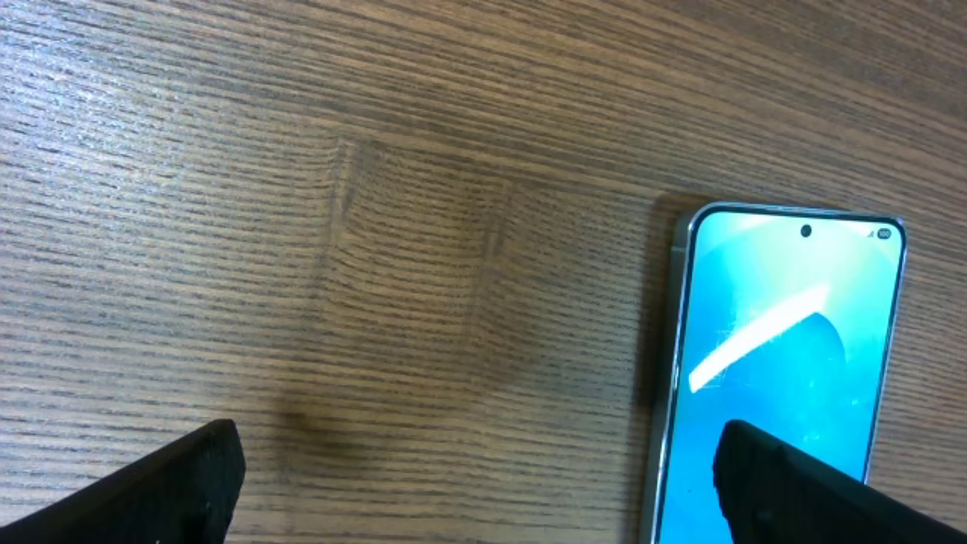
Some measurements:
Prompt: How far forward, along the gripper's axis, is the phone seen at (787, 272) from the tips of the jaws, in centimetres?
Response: Roughly 4.8 cm ahead of the tips.

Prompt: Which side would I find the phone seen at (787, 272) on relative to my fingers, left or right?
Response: Should be right.

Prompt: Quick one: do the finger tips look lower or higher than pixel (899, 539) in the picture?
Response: In the picture, the finger tips appear higher than pixel (899, 539).

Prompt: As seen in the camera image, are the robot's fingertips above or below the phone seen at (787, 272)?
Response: The robot's fingertips appear below the phone seen at (787, 272) in the camera image.

